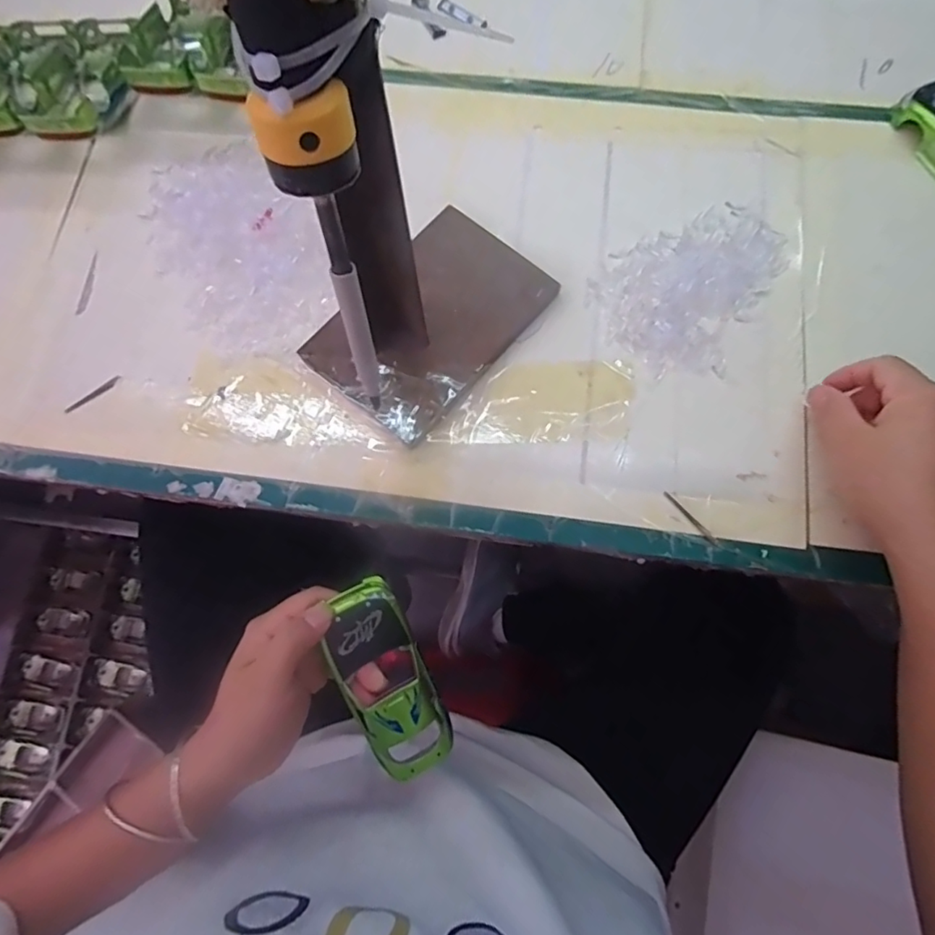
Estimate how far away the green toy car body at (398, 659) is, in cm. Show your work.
Endpoints: (343, 591), (425, 772)
Real size ≈ 12.0 cm
Apparent size = sqrt((425 - 343)^2 + (772 - 591)^2) = 199 px
Focal length ≈ 550 px
Distance = focal length * real size / apparent size = 550 * 12.0 / 199 = 33.2 cm
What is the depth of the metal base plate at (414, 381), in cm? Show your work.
Endpoints: (504, 243), (355, 403)
Real size ≈ 14.2 cm
Apparent size = sqrt((504 - 355)^2 + (403 - 243)^2) = 219 px
Distance = focal length * real size / apparent size = 550 * 14.2 / 219 = 35.7 cm
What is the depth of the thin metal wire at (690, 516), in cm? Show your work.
Endpoints: (664, 492), (717, 546)
Real size ≈ 4.6 cm
Apparent size = sqrt((717 - 664)^2 + (546 - 492)^2) = 76 px
Distance = focal length * real size / apparent size = 550 * 4.6 / 76 = 33.3 cm
